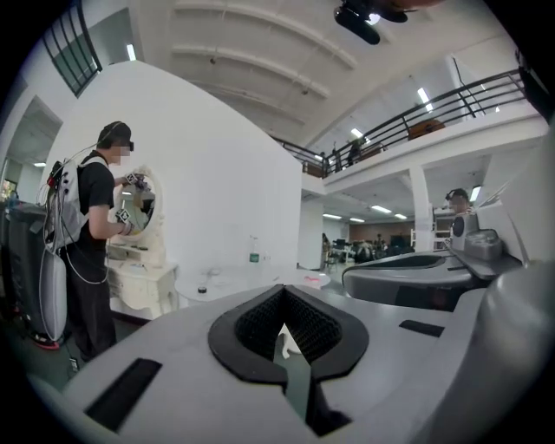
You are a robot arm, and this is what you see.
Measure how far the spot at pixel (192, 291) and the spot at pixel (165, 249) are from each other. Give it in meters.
0.680
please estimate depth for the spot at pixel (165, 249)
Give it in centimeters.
94.3
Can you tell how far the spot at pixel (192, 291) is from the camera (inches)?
23.1
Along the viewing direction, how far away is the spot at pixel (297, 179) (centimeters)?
154.6
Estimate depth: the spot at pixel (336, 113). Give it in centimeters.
332.0
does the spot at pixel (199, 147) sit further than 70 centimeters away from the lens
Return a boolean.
true
